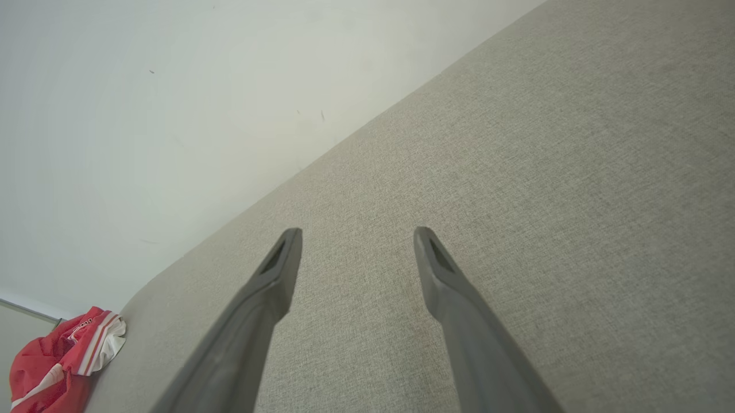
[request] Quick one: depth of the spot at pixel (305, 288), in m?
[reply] 0.242m from the camera.
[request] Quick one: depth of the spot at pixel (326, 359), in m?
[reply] 0.193m from the camera.
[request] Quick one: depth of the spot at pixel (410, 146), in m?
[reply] 0.285m from the camera.
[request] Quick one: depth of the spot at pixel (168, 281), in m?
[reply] 0.455m from the camera.
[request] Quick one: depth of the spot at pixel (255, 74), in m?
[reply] 0.489m from the camera.
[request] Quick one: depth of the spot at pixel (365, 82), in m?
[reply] 0.519m from the camera.
